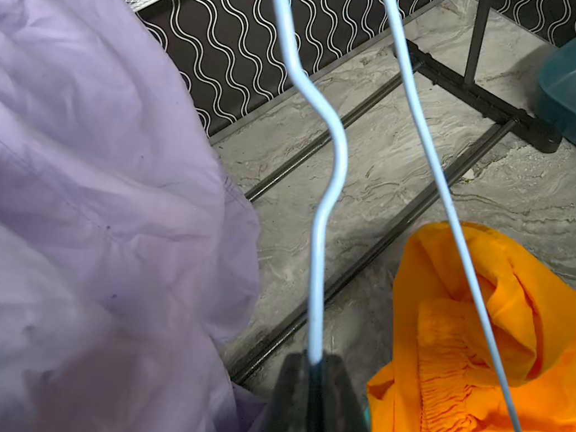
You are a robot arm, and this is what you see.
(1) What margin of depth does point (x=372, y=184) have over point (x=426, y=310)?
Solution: Approx. 238 mm.
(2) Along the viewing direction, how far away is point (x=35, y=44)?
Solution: Approx. 209 mm.
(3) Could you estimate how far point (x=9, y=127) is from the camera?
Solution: Approx. 167 mm.
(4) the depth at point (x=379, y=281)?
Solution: Approx. 498 mm.
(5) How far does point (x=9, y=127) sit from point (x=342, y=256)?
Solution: Approx. 417 mm.
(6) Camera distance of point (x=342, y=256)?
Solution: Approx. 524 mm.
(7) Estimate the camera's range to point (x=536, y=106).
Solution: Approx. 529 mm.
